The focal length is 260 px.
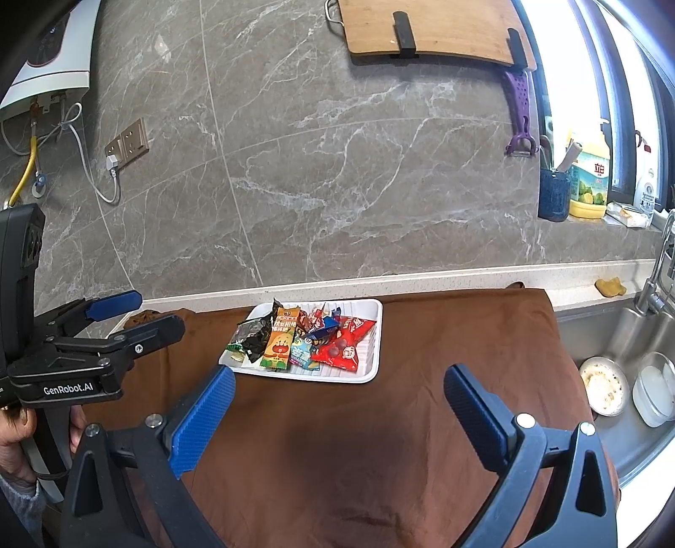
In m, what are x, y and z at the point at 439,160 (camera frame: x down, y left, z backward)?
(-0.224, -0.174, -0.381)

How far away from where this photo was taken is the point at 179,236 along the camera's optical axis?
51.2 centimetres

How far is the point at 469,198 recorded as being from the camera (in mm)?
409

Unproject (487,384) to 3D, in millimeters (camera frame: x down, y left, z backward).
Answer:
(140, -223, -321)

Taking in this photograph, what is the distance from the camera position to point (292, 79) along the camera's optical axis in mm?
326

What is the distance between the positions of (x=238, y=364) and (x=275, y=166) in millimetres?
366

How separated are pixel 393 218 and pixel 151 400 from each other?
0.59 metres

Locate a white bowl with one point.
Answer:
(653, 394)

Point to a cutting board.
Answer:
(430, 30)

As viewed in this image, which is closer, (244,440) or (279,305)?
(244,440)

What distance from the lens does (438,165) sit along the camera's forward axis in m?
0.39

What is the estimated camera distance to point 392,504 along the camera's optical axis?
8.34 inches

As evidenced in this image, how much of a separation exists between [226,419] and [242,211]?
0.38 metres

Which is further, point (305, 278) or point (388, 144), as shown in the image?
point (305, 278)

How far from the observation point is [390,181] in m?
0.41

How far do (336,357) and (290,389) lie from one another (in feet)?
0.30

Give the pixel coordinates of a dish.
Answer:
(603,386)

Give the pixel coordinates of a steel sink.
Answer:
(633, 332)

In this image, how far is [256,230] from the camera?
49.0cm

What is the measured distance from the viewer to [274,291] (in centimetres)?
55.1

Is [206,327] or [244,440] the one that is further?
[206,327]
